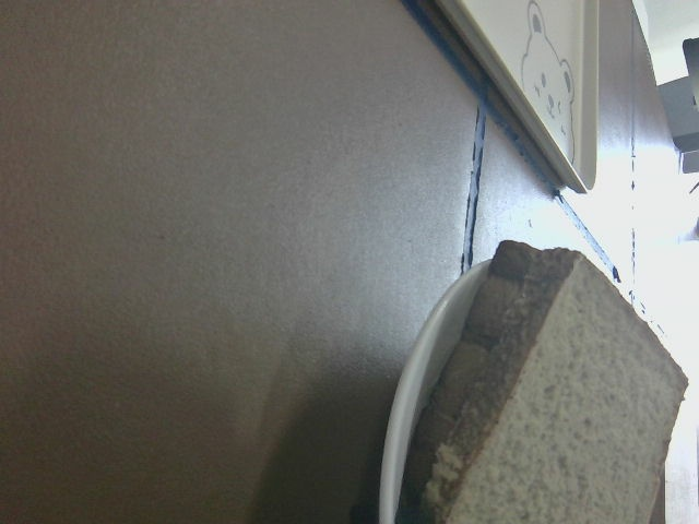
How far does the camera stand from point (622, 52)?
579 mm

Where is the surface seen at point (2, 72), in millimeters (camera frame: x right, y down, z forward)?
(-68, -38, 99)

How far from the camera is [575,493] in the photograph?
0.560 ft

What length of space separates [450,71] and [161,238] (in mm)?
178

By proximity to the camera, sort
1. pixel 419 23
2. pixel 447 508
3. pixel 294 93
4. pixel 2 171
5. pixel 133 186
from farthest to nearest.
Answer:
pixel 419 23, pixel 294 93, pixel 447 508, pixel 133 186, pixel 2 171

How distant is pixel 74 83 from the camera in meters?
0.110

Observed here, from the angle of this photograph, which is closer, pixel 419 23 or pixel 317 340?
pixel 317 340

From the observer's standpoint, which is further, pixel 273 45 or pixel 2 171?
pixel 273 45

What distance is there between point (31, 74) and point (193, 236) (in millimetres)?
49

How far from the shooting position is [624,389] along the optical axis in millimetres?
183

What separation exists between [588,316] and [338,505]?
0.104 metres

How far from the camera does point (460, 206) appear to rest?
24.6cm

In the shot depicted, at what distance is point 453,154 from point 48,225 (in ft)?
0.603

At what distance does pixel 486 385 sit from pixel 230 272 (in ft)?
0.278

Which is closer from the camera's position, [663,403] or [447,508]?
[447,508]

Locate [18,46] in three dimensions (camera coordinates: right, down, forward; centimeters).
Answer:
(-6.7, -4.4, 10.2)

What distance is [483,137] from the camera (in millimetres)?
271

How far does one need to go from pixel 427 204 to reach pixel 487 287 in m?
0.058

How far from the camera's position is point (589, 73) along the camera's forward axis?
1.403 feet

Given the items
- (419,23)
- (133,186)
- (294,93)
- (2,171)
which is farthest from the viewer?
(419,23)

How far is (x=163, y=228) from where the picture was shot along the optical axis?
124 millimetres

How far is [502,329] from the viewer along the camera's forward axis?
0.544 feet

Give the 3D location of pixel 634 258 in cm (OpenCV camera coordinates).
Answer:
(31.2, -0.8, 55.8)
